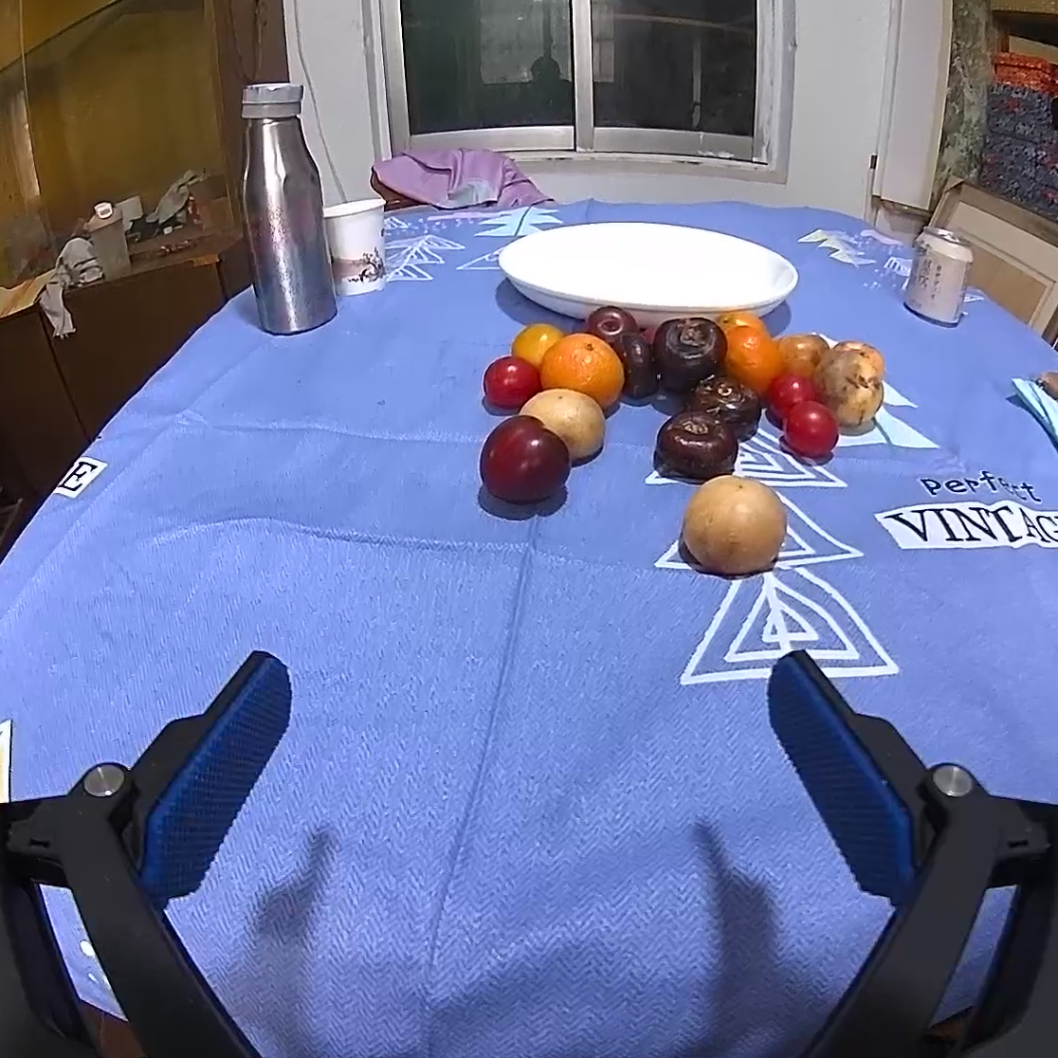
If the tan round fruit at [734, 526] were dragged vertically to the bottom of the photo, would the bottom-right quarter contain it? yes
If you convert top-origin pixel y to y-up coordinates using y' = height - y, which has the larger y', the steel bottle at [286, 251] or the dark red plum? the steel bottle
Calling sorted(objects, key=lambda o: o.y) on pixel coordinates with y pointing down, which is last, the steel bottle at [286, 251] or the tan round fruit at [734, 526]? the tan round fruit
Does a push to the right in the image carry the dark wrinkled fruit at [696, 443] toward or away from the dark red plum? away from
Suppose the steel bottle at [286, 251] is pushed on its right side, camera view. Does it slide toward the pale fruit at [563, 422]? no
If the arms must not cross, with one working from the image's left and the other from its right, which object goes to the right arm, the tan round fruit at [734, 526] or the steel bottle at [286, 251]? the tan round fruit
